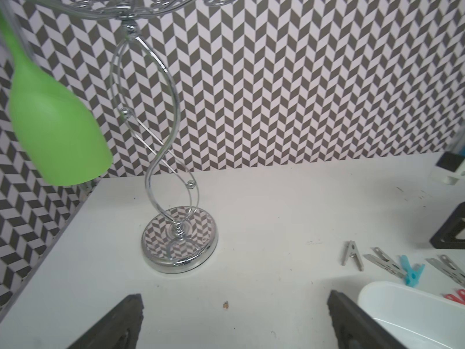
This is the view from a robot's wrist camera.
1. What's the left-right and up-down distance between where the gripper is pointing and the green plastic goblet @ 56,130 in inches?
Left by 7.2 inches, up by 1.7 inches.
2. Estimate how much forward motion is left before the fingertips come level with the green plastic goblet @ 56,130. I need it in inches.
6.1 inches.
